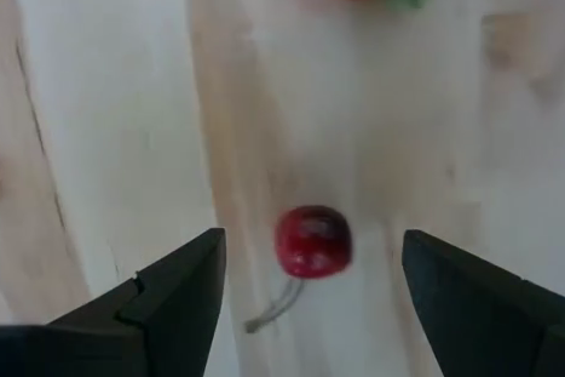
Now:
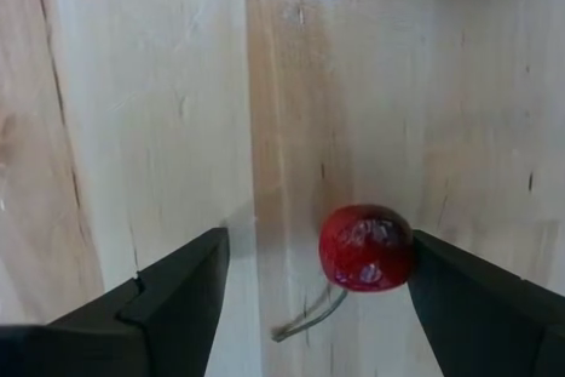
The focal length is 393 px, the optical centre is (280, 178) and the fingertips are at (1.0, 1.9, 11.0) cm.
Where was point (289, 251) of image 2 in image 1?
[250, 252]
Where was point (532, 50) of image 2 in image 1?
[432, 64]
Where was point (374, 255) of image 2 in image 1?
[321, 247]
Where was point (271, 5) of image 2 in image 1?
[212, 48]
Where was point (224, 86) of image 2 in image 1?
[180, 118]
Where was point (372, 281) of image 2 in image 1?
[321, 269]
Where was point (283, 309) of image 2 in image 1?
[251, 304]
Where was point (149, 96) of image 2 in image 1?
[118, 130]
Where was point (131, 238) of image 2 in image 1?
[112, 256]
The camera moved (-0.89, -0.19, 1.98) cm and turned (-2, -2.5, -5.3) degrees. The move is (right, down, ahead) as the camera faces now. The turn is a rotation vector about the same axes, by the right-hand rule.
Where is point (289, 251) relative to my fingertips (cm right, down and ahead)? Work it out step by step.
Same point in image 1: (250, 252)
Lens distortion: small
With the camera's turn undone = (250, 252) rotated by (2, 2.5, 5.3) degrees = (261, 235)
Shift in x = 261 - 289 = -28 px
Pixels from centre = 261 - 280 = -19 px
Depth = (focal length * move right - pixels from centre * move ahead) / shift = (393 * (-0.89) - (-19) * 1.98) / (-28) = (-349.77 - (-37.62)) / (-28) = -312.15 / (-28) = 11.1 cm
Right of the camera = (x - centre x) * depth / focal length = (289 - 280) * 11.1 / 393 = 0.3 cm
Down from the camera = (y - centre y) * depth / focal length = (251 - 178) * 11.1 / 393 = 2.1 cm
From the fingertips = (right, down, depth) - fingertips = (0.3, 2.1, 11.1) - (1.0, 1.9, 11.0) = (-0.7, 0.2, 0.1) cm
Between the fingers? yes
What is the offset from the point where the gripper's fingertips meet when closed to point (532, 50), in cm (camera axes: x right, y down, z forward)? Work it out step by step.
Same point in image 1: (432, 64)
Lens distortion: small
With the camera's turn undone = (432, 64) rotated by (2, 2.5, 5.3) degrees = (465, 63)
Shift in x = 465 - 532 = -67 px
Pixels from centre = 465 - 280 = 185 px
Depth = (focal length * move right - pixels from centre * move ahead) / shift = (393 * (-0.89) - 185 * 1.98) / (-67) = (-349.77 - 366.3) / (-67) = -716.07 / (-67) = 10.7 cm
Right of the camera = (x - centre x) * depth / focal length = (532 - 280) * 10.7 / 393 = 6.9 cm
Down from the camera = (y - centre y) * depth / focal length = (50 - 178) * 10.7 / 393 = -3.5 cm
From the fingertips = (right, down, depth) - fingertips = (6.9, -3.5, 10.7) - (1.0, 1.9, 11.0) = (5.9, -5.4, -0.3) cm
Between the fingers? no
